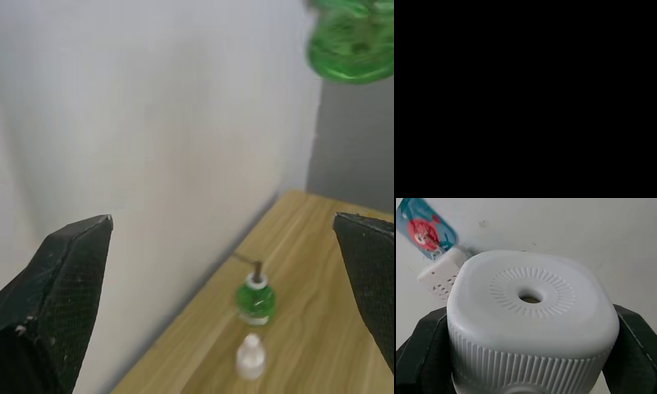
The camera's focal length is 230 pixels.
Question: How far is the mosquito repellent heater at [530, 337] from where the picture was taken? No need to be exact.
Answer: 7 centimetres

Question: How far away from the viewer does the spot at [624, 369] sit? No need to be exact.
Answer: 8 centimetres

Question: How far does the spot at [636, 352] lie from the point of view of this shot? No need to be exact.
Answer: 7 centimetres

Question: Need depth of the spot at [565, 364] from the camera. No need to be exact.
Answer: 7 centimetres

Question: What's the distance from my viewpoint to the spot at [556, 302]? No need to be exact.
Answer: 8 centimetres

